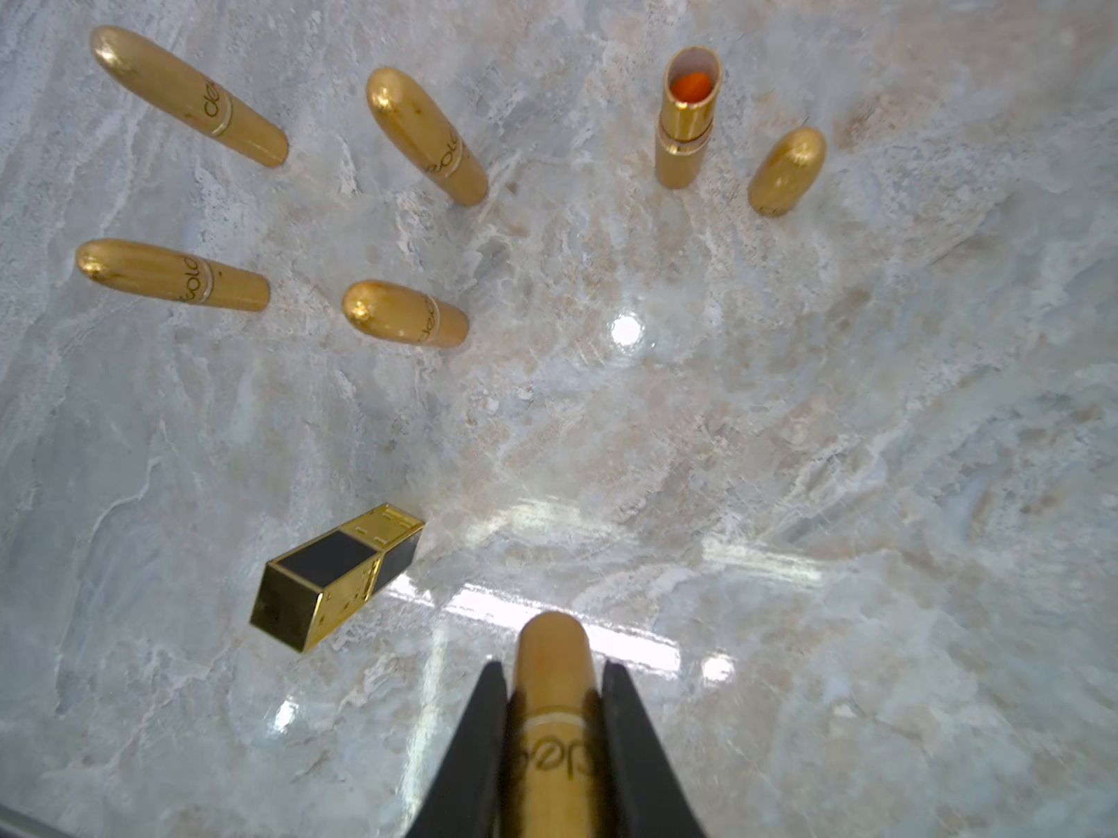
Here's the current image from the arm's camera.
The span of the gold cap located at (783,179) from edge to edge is 1.7 cm.
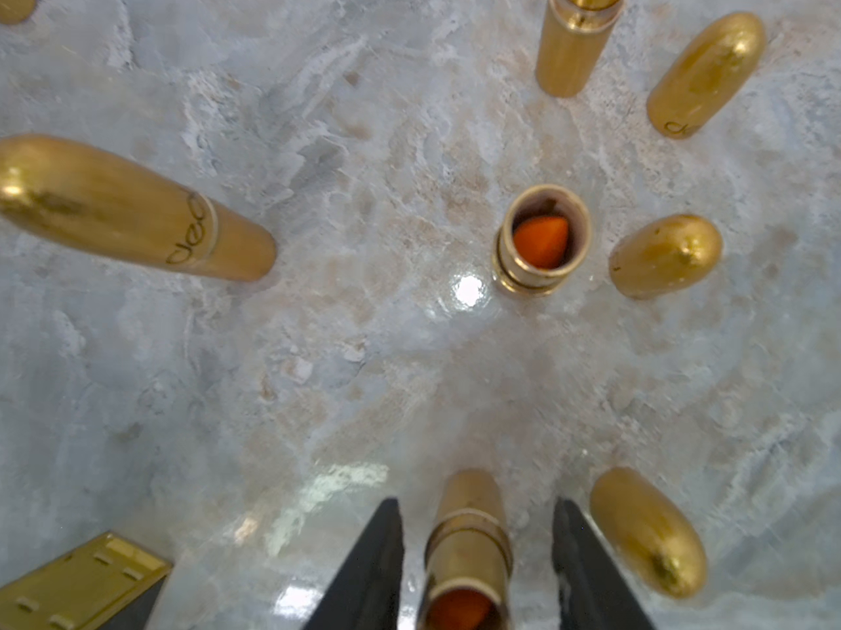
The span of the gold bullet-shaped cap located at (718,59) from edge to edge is 1.8 cm.
